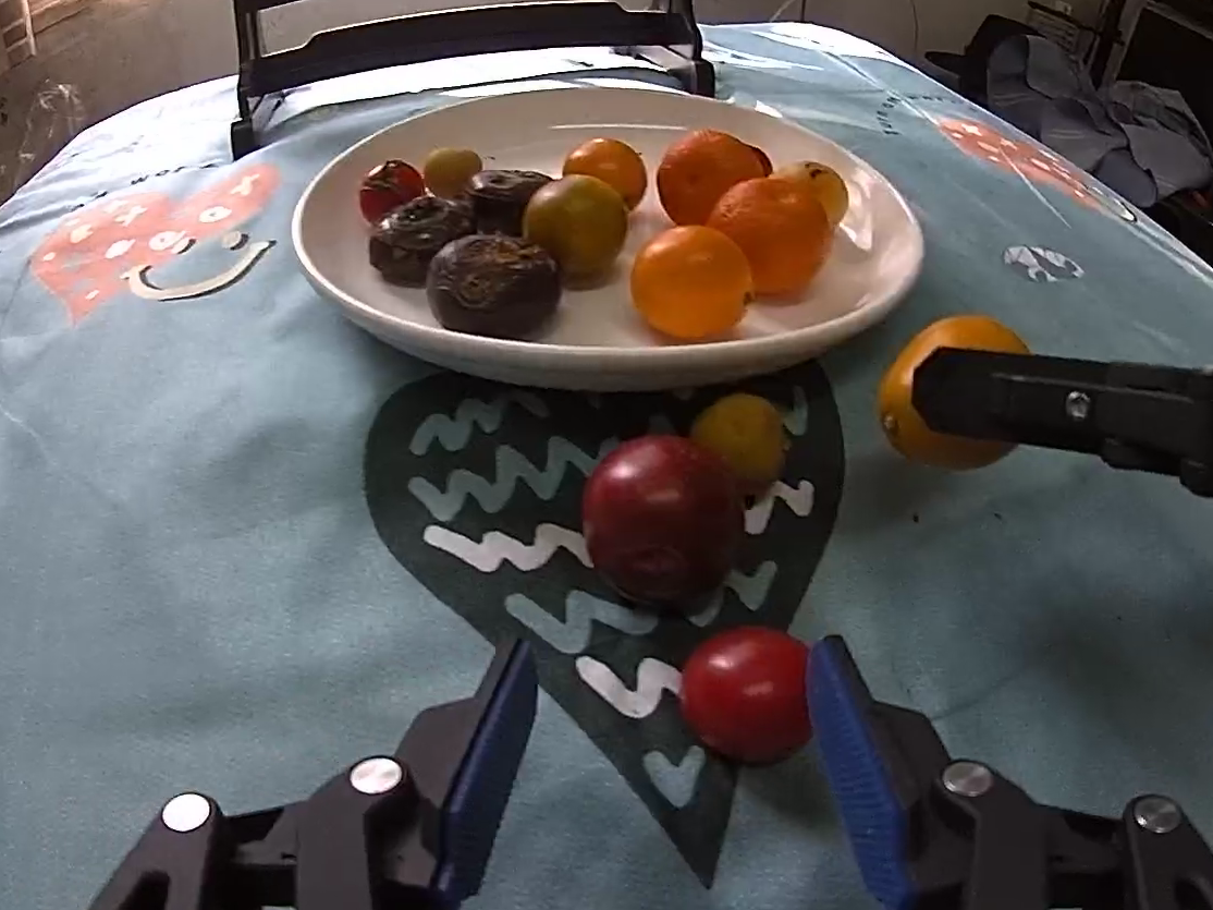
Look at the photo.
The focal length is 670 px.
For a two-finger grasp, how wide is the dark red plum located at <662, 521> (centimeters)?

I'd say 3.7cm.

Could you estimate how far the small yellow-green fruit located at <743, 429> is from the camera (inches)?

Roughly 7.0in.

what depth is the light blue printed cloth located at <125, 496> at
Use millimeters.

157mm from the camera.

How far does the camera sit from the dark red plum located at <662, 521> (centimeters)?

Estimated at 14.5cm.

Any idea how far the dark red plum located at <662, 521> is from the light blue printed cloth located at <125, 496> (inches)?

Straight line: 6.6in.

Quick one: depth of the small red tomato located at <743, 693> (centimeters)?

I'd estimate 12.6cm.

